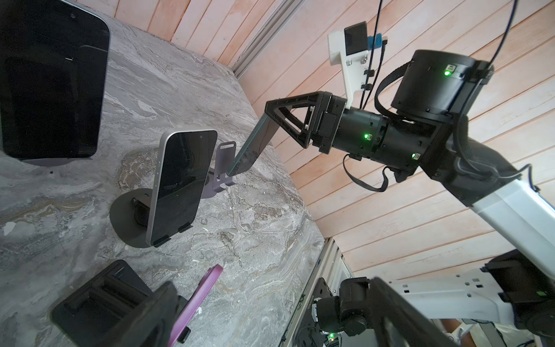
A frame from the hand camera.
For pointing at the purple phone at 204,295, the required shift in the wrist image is down.
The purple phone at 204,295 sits 148 mm from the camera.
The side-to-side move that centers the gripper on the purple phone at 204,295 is 52 mm to the left.
